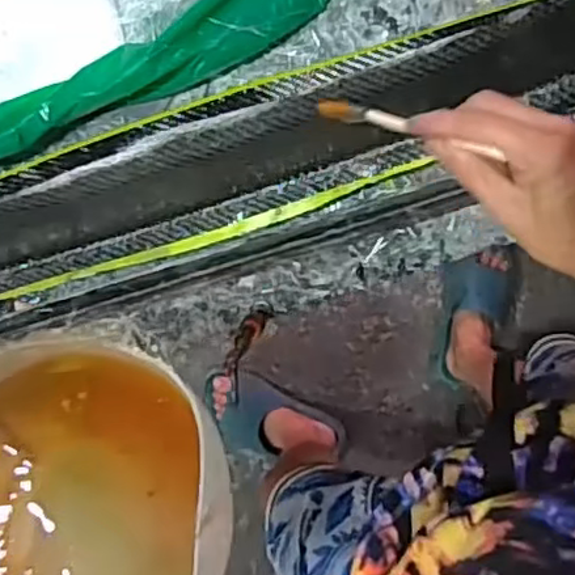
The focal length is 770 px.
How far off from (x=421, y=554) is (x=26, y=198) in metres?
0.346

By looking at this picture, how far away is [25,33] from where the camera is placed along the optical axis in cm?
60.3

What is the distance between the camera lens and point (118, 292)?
0.603 m

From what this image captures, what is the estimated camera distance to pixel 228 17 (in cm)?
56.8

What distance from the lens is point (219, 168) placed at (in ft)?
1.791

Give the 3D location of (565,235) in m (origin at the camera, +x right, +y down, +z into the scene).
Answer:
(0.151, -0.029, 0.416)

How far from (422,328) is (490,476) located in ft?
2.672

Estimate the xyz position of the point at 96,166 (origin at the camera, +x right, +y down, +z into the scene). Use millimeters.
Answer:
(-133, -85, 530)

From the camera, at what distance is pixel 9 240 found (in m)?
0.582

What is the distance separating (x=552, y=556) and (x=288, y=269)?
0.968 ft

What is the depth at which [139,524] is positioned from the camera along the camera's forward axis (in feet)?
1.431

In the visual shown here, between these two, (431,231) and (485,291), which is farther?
(485,291)

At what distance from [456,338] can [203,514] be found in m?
1.005

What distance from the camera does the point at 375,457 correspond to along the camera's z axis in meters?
1.439

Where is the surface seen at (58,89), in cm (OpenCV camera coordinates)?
(-17.7, -15.3, 57.8)

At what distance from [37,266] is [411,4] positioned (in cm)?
36.7

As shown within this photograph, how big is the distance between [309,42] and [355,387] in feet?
2.992

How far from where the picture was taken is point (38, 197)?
54.0 cm

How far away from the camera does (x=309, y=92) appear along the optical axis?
0.497 m
